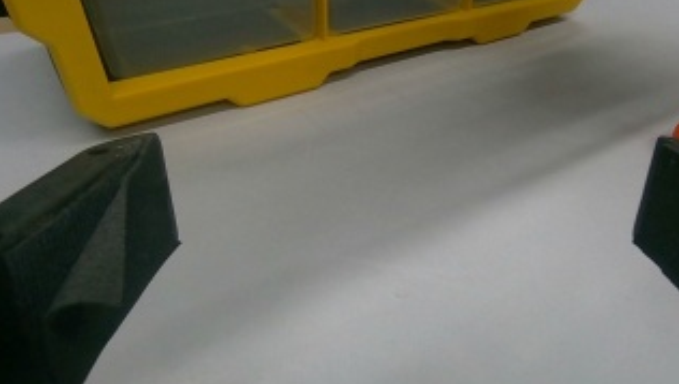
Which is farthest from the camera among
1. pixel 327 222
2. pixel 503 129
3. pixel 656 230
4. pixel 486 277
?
pixel 503 129

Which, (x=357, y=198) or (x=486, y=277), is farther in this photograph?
(x=357, y=198)

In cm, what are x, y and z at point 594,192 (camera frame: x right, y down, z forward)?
(12.4, 0.0, 21.6)

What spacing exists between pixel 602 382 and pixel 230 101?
0.721 ft

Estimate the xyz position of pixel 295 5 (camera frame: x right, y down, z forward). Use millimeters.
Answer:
(-24, -105, 263)

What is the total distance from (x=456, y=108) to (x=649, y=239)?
0.20m

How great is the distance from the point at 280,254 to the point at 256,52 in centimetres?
13.3

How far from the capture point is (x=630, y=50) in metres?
0.35

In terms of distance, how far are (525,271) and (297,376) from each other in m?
0.10

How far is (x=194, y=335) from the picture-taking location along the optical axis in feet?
0.52

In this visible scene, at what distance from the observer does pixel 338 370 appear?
0.485ft

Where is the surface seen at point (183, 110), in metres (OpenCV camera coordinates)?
(-0.086, -0.045, 0.266)

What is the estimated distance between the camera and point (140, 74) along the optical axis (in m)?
0.24

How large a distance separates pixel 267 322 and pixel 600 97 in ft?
0.84

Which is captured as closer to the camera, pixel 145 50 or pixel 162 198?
pixel 162 198

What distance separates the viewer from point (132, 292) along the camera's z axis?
3.12 inches

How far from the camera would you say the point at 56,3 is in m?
0.20

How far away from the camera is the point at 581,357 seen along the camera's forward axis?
5.90 inches

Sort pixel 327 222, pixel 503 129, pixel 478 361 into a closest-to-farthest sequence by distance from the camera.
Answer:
pixel 478 361 < pixel 327 222 < pixel 503 129

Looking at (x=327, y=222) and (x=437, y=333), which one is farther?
(x=327, y=222)

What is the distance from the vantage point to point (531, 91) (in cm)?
29.4

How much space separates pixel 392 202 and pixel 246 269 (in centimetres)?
7.0

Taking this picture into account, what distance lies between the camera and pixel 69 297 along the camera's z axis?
2.55 inches
